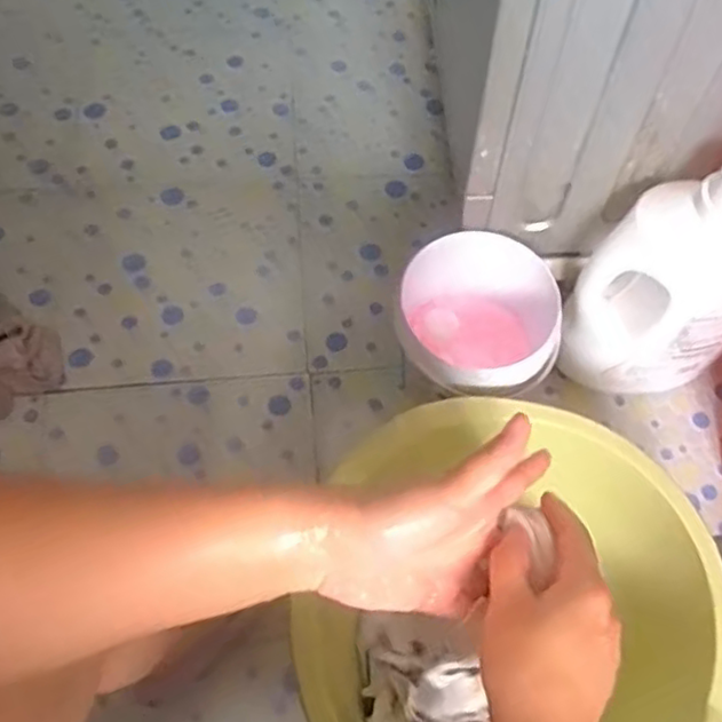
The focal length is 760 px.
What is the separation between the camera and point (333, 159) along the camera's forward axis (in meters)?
1.102

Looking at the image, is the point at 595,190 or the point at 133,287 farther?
the point at 133,287

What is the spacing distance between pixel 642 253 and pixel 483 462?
0.485 metres

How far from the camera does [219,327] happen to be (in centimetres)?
96.3

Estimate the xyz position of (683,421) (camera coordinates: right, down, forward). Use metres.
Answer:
(0.405, 0.076, 0.914)

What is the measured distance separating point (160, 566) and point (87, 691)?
15.8cm

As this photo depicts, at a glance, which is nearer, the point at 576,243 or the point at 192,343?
the point at 576,243

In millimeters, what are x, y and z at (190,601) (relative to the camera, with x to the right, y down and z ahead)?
(-74, 107, 349)

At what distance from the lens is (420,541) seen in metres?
0.351

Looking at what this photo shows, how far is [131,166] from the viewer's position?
109.2 cm

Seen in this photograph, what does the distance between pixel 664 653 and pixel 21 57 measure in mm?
1200

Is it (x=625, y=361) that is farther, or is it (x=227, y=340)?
(x=227, y=340)

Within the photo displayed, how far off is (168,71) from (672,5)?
2.612 ft

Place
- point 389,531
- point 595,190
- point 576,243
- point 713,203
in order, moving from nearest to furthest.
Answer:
point 389,531 → point 713,203 → point 595,190 → point 576,243

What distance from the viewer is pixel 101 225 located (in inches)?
41.29

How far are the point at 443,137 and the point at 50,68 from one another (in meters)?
0.595

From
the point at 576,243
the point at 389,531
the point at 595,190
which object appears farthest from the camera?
the point at 576,243

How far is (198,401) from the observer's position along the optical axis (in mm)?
922

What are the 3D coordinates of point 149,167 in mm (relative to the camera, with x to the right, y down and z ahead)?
(-288, -268, 1094)

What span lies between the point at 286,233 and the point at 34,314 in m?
0.322

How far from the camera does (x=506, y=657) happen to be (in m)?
0.348

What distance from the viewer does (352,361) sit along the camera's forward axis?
3.093 feet

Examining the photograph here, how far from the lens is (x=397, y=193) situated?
1.067 meters
